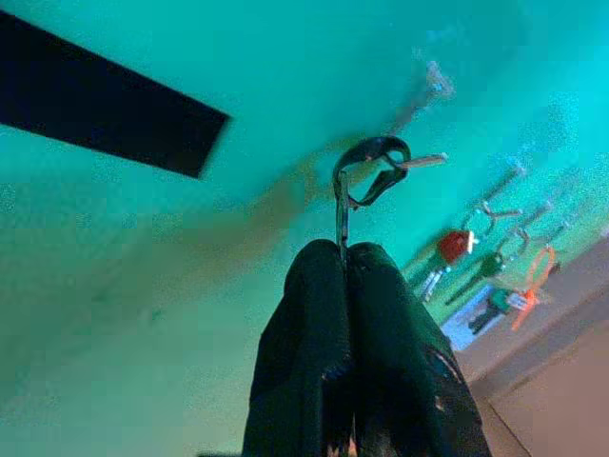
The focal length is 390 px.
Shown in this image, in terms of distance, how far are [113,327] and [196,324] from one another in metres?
0.026

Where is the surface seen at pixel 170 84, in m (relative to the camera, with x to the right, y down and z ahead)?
(-0.024, -0.026, 0.069)

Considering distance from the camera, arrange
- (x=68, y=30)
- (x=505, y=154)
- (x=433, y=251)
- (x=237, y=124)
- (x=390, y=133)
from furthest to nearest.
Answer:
(x=433, y=251) → (x=505, y=154) → (x=390, y=133) → (x=237, y=124) → (x=68, y=30)

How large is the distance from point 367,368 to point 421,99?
0.071m

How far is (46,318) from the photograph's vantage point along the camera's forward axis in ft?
0.307

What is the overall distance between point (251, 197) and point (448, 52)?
0.199 feet

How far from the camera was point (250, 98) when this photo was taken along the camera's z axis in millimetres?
79

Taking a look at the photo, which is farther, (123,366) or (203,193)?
(123,366)

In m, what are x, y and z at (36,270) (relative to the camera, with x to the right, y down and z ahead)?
(-0.058, 0.009, 0.083)

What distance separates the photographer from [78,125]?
0.218 ft

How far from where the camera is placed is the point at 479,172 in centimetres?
15.6

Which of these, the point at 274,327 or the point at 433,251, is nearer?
the point at 274,327

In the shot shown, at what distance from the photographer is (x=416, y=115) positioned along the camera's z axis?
0.105m

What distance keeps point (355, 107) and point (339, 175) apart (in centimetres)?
1.9

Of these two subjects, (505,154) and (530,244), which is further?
(530,244)

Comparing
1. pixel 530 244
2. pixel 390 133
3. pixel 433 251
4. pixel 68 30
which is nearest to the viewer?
pixel 68 30

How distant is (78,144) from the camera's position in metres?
0.069

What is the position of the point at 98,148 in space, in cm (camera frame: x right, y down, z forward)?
(-3.8, -1.5, 7.1)

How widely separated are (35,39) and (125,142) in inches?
0.82

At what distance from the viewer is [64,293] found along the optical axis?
0.091m

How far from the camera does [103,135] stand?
70 mm

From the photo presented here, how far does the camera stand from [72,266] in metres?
0.087

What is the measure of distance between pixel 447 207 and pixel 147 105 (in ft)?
0.431
